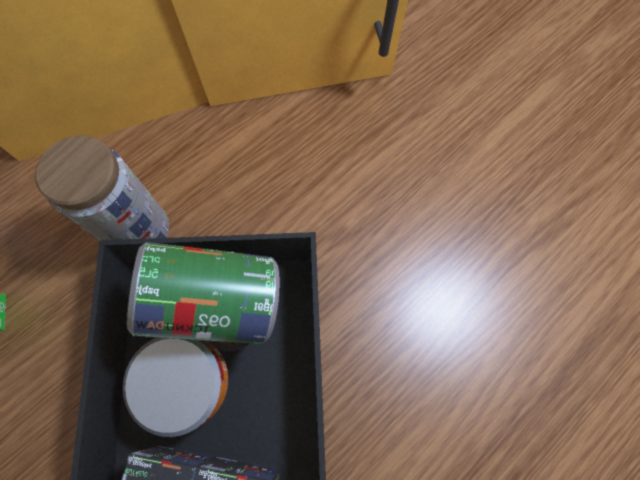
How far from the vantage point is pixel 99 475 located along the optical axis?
39.9 cm

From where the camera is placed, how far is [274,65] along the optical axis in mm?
517

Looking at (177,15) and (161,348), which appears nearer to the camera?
(161,348)

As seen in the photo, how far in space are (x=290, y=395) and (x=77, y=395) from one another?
0.209 m

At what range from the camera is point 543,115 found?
560 millimetres

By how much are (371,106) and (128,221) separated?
12.34 inches

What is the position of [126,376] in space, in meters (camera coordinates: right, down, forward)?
(-0.166, 0.117, 0.397)

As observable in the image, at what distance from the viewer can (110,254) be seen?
17.21 inches

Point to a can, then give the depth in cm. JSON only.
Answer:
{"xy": [175, 385], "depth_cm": 39.3}

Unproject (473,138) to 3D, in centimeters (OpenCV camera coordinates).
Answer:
(18.3, -12.1, 54.9)

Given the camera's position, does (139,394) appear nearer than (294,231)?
Yes

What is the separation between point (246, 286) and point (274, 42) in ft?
0.901

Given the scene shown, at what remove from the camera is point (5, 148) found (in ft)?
1.676

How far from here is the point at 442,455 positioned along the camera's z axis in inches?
17.16

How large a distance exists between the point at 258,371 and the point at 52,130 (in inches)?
13.76

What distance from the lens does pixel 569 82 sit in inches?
22.66

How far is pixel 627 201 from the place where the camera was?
522 millimetres

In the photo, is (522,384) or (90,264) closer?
(522,384)
